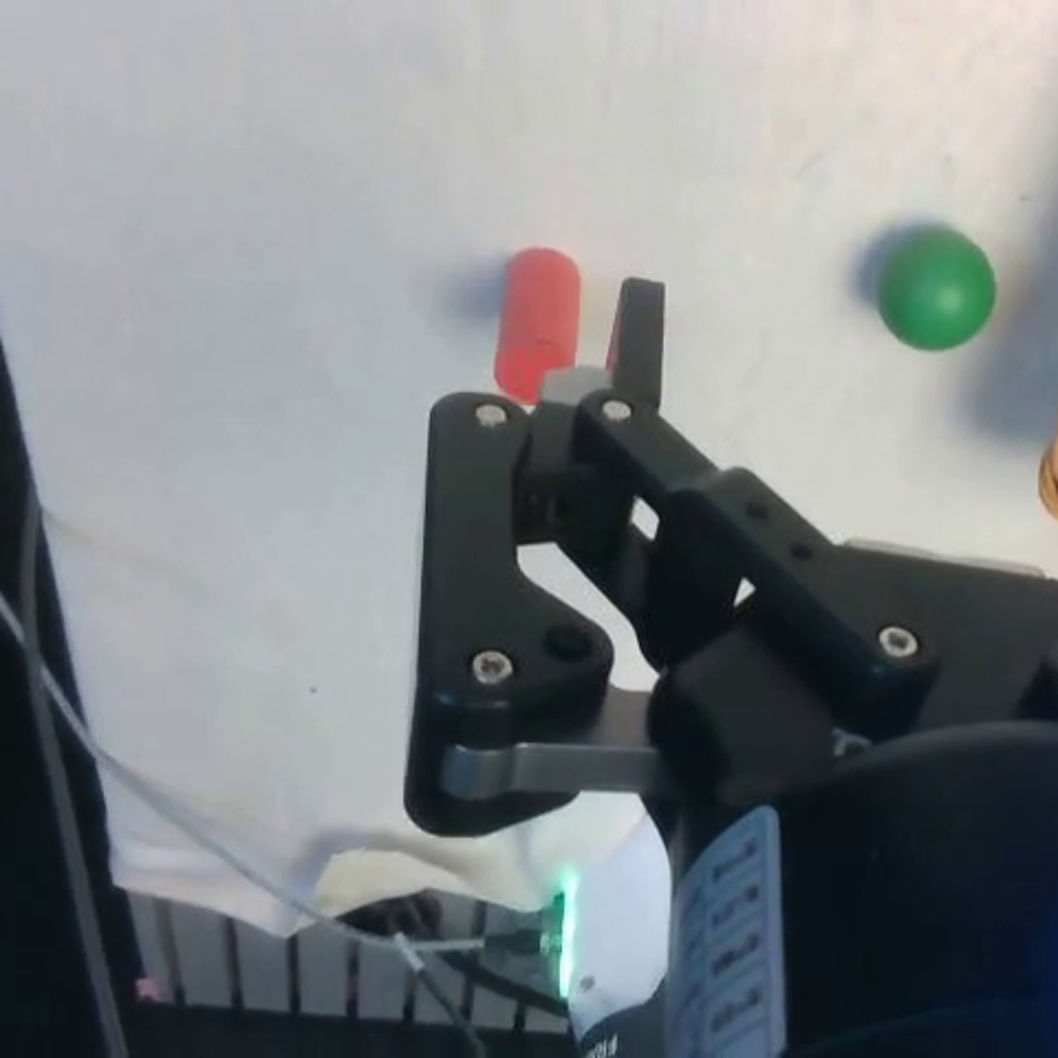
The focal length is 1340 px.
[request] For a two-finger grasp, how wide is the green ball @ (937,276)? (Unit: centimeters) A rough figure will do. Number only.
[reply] 4
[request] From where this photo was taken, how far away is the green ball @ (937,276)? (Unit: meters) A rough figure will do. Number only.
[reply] 0.48
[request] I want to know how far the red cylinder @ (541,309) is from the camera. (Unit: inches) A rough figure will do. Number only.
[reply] 19
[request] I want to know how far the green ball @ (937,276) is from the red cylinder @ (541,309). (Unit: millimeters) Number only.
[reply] 143
